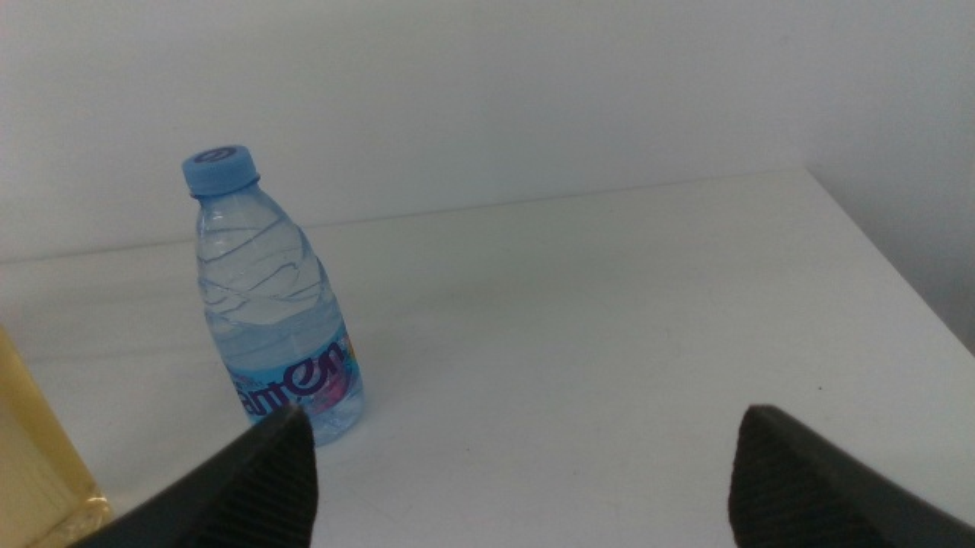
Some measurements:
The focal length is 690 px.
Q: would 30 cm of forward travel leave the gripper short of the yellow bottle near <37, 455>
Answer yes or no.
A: no
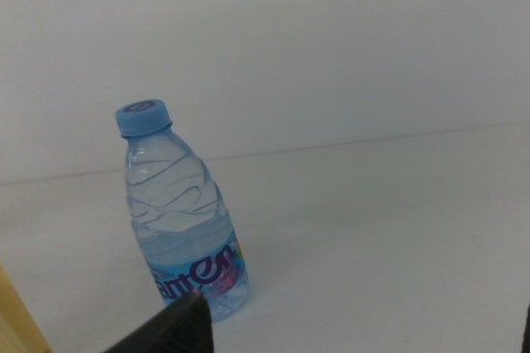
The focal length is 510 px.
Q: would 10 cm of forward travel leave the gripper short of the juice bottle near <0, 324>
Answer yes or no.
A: yes
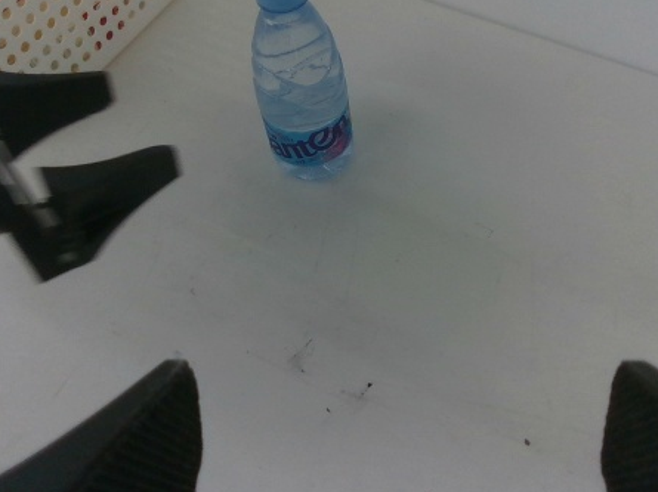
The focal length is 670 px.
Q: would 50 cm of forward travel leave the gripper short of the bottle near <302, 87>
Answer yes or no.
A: no
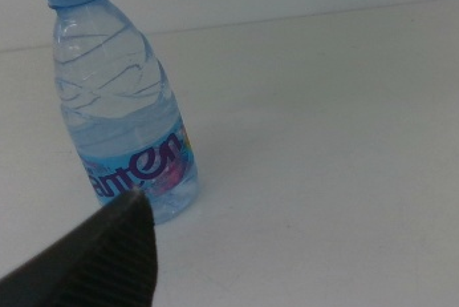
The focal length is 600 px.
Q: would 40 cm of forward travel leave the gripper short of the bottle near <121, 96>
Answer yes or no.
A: no
